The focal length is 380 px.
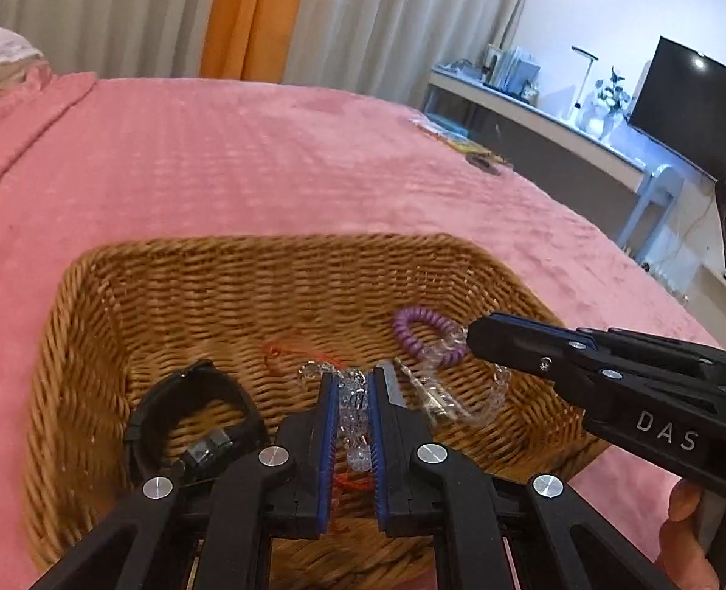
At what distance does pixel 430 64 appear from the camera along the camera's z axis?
1.866m

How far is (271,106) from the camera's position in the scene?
781 mm

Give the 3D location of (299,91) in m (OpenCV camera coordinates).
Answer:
(-0.194, -0.629, 1.025)

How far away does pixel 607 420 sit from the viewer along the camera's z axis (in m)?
0.088

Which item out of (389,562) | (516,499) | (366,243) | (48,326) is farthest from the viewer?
(366,243)

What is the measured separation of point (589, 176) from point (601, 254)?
114.4 centimetres

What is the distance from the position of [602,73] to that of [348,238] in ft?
6.860

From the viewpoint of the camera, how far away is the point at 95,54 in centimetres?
109.0

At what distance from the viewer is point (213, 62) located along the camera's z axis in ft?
4.621

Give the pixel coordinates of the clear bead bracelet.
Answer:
(356,424)

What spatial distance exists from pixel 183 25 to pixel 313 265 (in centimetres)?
172.0

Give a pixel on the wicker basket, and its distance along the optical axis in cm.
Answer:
[124,308], 18.1 cm

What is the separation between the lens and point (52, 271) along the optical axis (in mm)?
215

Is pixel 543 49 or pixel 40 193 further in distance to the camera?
pixel 543 49

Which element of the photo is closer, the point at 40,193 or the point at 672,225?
the point at 40,193

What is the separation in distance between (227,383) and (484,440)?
0.145 meters

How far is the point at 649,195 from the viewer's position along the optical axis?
105.6 cm

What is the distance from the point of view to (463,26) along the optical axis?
1.774 m

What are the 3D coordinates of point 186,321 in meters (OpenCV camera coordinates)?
(-0.104, 0.016, 0.205)
